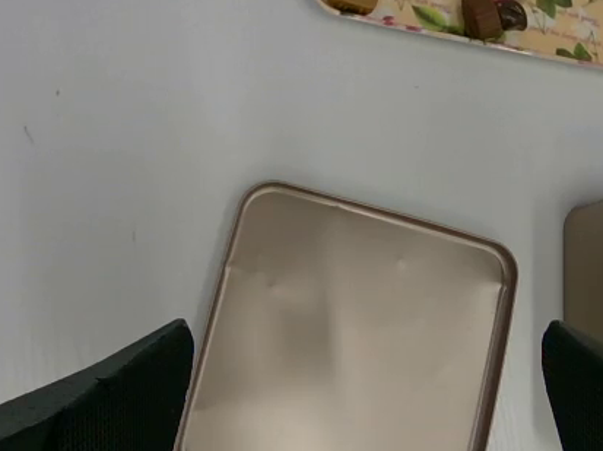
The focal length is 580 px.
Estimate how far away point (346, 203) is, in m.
0.365
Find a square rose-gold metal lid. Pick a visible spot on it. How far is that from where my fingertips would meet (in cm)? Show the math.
Where the fingertips would meet: pixel (366, 339), depth ~ 14.9 cm
Square rose-gold metal lid: pixel (343, 390), depth ~ 35.8 cm
Forward = object depth - fingertip depth = 35.8 - 14.9 = 20.9 cm
Right of the fingertips ~ -1.9 cm
Down from the fingertips ~ 5.8 cm
Straight-line distance = sqrt(forward**2 + right**2 + down**2) = sqrt(20.9**2 + (-1.9)**2 + 5.8**2) = 21.8 cm
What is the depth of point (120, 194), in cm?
33.4
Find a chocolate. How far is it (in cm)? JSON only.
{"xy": [481, 10], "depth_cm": 37.2}
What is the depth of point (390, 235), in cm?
37.1
